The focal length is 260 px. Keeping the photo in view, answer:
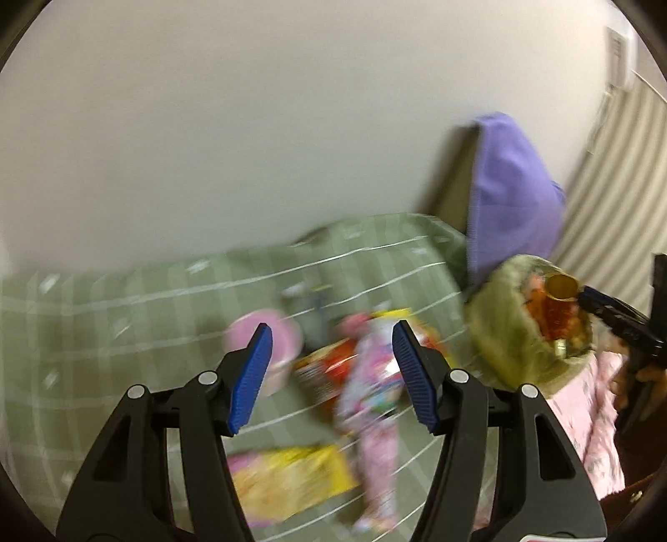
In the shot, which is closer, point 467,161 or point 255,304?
point 255,304

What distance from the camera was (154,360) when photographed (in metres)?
0.19

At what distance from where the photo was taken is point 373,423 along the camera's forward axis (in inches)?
7.86

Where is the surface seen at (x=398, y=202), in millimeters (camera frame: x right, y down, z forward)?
(104, -109, 384)

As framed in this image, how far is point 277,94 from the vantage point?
19.4cm

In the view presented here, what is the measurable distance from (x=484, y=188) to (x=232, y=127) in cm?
37.2

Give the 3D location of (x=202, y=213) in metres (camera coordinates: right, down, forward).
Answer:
(-0.136, -0.062, 0.244)

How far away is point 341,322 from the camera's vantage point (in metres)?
0.27

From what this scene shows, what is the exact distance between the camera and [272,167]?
0.822 feet

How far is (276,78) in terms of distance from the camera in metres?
0.18

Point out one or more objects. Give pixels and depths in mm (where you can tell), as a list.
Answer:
- yellow packet (292,480): 150 mm
- green checked bedspread (167,317): 222 mm
- pink wrapper (375,400): 203 mm
- cup (559,309)
- pink tub (286,340): 190 mm

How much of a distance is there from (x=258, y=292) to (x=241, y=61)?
241 millimetres

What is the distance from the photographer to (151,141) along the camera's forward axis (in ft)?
0.54

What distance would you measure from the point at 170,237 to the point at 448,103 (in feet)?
1.30

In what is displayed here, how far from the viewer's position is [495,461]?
20.6 centimetres

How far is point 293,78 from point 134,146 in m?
0.16

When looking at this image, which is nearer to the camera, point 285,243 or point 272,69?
point 272,69

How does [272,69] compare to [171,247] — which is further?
[171,247]
